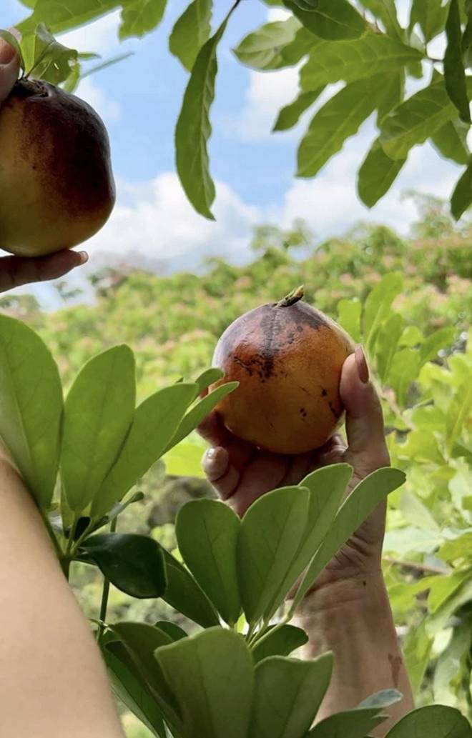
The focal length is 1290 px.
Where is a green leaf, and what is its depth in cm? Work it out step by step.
Position in the image: (199, 128)
Edge pixels: (197, 211), (232, 6)
Size in pixels = √((232 - 197)² + (211 - 6)²) = 208 px
Physical size ≈ 12.3 cm
Distance from the camera = focal length × physical size / size in pixels = 1290 × 12.3 / 208 = 76.3 cm
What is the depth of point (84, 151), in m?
0.681
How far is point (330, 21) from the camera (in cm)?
71.9
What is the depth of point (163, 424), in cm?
58.9
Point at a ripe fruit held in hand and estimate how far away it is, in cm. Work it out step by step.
Position in the image: (284, 375)
Edge pixels: (281, 453), (288, 295)
Size in pixels = √((288 - 281)² + (453 - 295)²) = 158 px
Physical size ≈ 9.2 cm
Distance from the camera = focal length × physical size / size in pixels = 1290 × 9.2 / 158 = 75.1 cm
